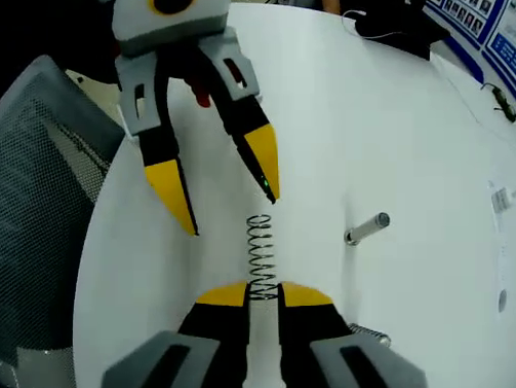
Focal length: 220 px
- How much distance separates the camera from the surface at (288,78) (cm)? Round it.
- 27 centimetres
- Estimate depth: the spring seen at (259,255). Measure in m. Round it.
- 0.18 metres
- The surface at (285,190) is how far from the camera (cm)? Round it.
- 20 centimetres
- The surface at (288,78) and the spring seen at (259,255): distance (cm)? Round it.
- 24 centimetres
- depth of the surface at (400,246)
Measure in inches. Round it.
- 7 inches
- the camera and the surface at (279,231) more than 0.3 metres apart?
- no
